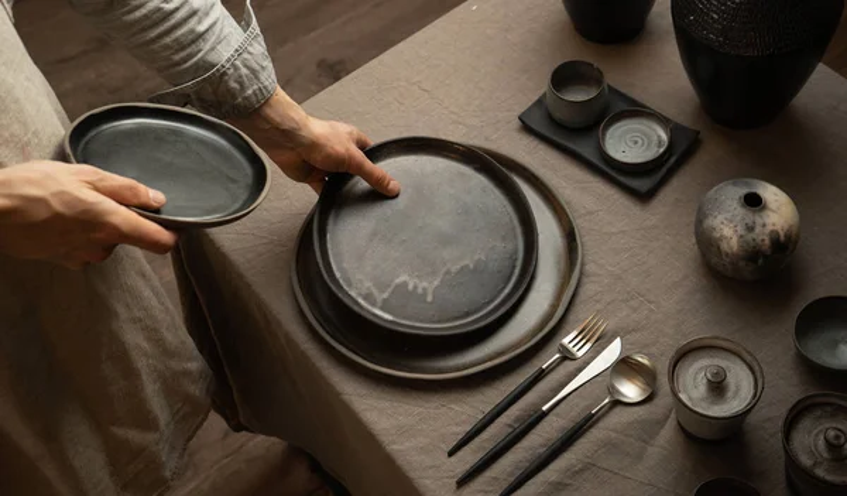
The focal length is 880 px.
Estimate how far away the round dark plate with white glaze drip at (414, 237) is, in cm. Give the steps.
Edges: (313, 236), (537, 236)
Physical size across the line of sight: about 24.8 cm
Apparent size = 537 - 313 = 224 px
Distance from the camera = focal length * physical size / apparent size = 880 * 24.8 / 224 = 97.4 cm
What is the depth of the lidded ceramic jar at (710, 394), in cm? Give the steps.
Edges: (715, 336), (715, 440)
Physical size across the line of sight: about 10.0 cm
Apparent size = 440 - 336 = 104 px
Distance from the camera = focal length * physical size / apparent size = 880 * 10.0 / 104 = 84.6 cm
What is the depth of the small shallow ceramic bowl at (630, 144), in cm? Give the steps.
Edges: (598, 140), (671, 140)
Physical size across the line of sight: about 8.9 cm
Apparent size = 671 - 598 = 73 px
Distance from the camera = focal length * physical size / apparent size = 880 * 8.9 / 73 = 107.3 cm
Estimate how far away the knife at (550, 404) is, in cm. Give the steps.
Edges: (459, 487), (622, 342)
Physical size across the line of sight: about 21.8 cm
Apparent size = sqrt((622 - 459)^2 + (487 - 342)^2) = 218 px
Distance from the camera = focal length * physical size / apparent size = 880 * 21.8 / 218 = 88.0 cm
